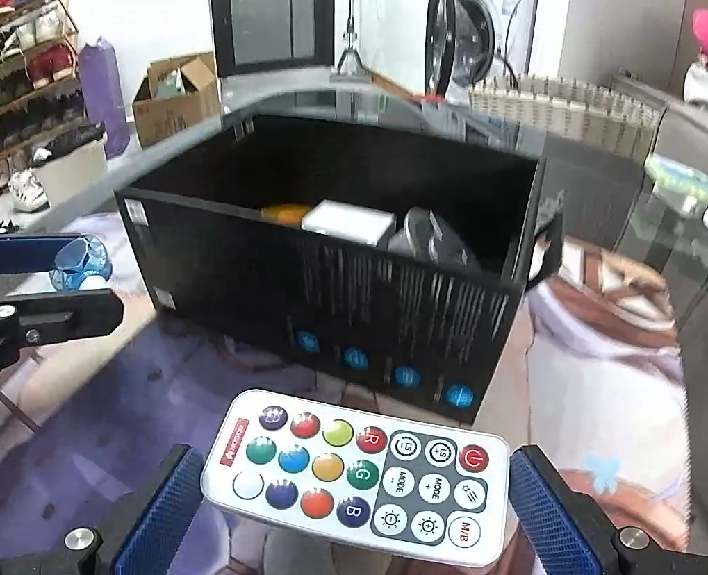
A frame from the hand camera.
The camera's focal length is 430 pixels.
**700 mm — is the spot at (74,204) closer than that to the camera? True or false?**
True.

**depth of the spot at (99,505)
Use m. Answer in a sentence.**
Relative to the camera, the spot at (99,505) sits at a depth of 0.130 m.

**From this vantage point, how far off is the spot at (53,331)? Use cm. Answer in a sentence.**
The distance from the camera to the spot at (53,331) is 11.7 cm.

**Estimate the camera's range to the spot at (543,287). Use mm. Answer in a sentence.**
The spot at (543,287) lies at roughly 233 mm from the camera.

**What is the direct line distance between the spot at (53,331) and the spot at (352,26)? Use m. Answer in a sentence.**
The segment joining the spot at (53,331) and the spot at (352,26) has a length of 2.821 m.

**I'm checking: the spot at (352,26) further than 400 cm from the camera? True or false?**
False.

